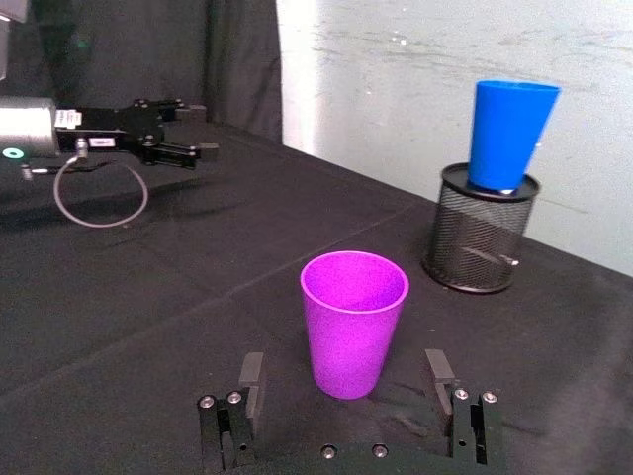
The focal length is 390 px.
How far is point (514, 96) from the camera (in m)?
0.286
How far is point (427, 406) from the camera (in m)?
0.250
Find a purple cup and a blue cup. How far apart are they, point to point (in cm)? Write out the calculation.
Purple cup: pixel (354, 289), depth ≈ 27.1 cm
Blue cup: pixel (510, 109), depth ≈ 29.1 cm
Gap across the image ≈ 17.9 cm
Depth gap = 29.1 - 27.1 = 2.0 cm
Distance = sqrt(gap across the image^2 + depth gap^2) = sqrt(17.9^2 + 2.0^2) = 18.0 cm
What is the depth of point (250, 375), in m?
0.147
